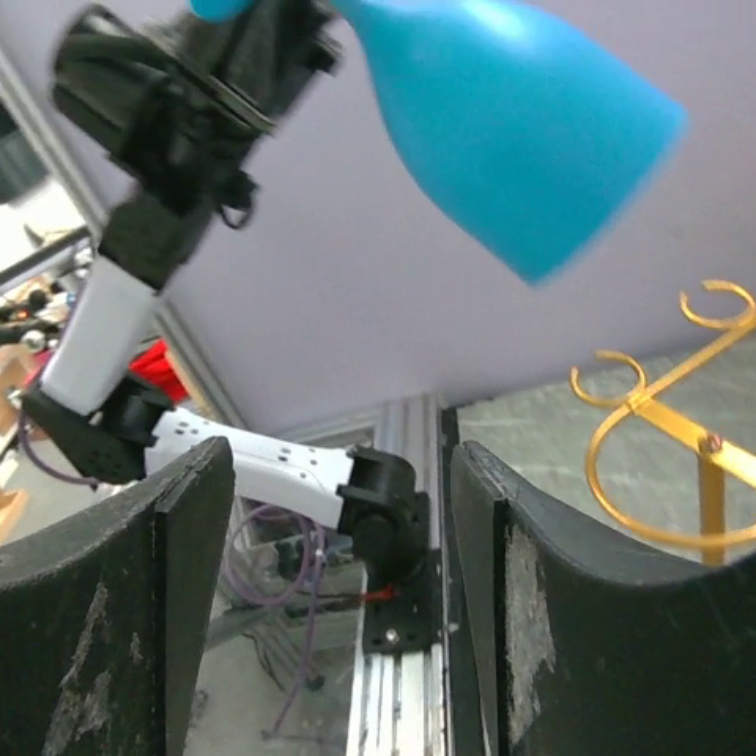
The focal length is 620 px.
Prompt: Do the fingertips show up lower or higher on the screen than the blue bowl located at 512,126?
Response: lower

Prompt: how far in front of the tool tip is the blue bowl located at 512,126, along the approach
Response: ~10.2 cm

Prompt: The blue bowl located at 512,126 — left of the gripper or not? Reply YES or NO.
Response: NO

